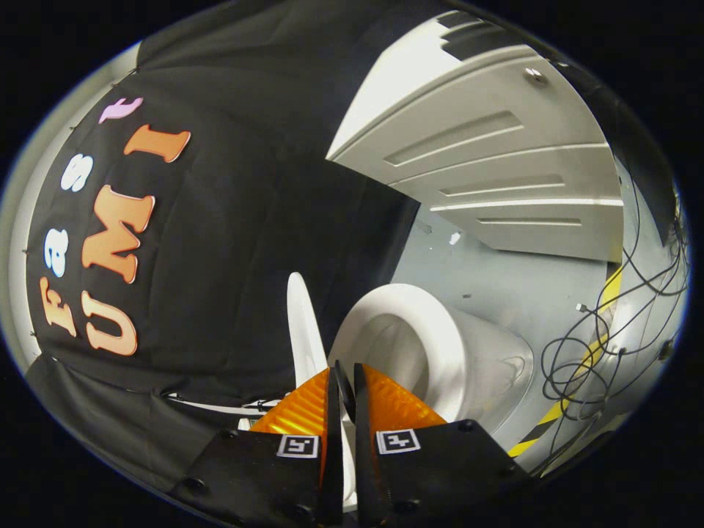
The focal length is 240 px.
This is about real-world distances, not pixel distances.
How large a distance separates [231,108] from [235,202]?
0.543m

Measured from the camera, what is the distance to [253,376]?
1129 millimetres

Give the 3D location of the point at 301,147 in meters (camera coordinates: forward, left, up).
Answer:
(0.974, 0.229, 0.625)

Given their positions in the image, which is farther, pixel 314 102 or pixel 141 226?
pixel 314 102

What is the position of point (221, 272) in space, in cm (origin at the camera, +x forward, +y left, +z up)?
(92.9, 56.3, -3.7)

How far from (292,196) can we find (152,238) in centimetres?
65.6

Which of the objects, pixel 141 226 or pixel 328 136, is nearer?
pixel 141 226

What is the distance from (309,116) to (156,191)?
2.640 feet

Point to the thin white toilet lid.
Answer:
(302, 322)

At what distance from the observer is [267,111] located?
0.849 m

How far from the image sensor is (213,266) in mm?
906

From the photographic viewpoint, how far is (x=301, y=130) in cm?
95.2

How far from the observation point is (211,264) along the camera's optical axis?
2.950ft

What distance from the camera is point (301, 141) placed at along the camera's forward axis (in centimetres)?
96.7

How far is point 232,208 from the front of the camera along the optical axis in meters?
0.897

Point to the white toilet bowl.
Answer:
(452, 353)

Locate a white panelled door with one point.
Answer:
[496, 168]

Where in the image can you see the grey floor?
(510, 286)

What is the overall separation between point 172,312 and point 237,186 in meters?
0.705

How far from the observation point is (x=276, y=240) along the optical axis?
3.354ft

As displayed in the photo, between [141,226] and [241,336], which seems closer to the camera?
[141,226]

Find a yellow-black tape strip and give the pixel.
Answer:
(587, 359)
